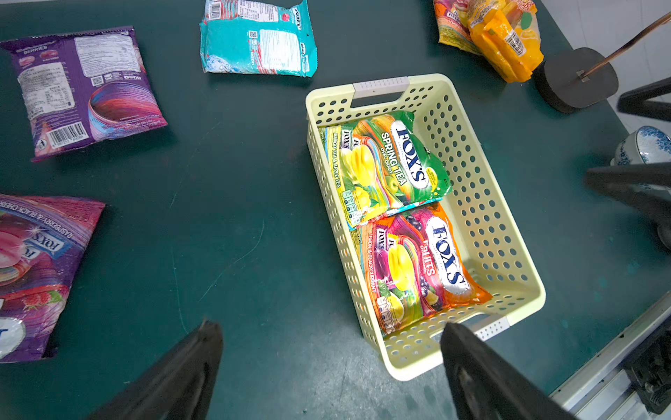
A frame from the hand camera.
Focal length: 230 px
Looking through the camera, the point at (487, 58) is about 42.9 cm away.
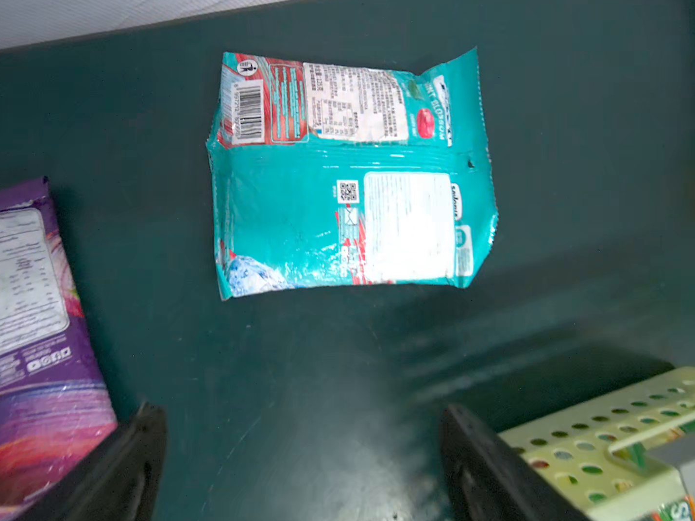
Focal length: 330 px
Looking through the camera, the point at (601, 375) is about 25.2 cm away.
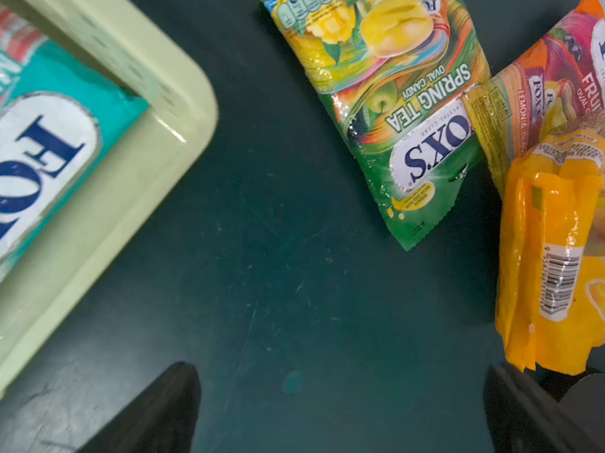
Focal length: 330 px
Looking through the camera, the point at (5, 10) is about 14.1 cm away.
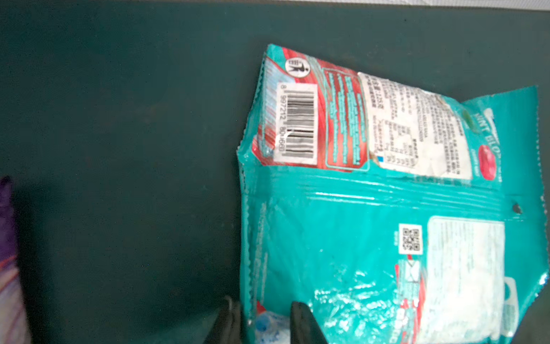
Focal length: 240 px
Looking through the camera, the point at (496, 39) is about 18.1 cm away.
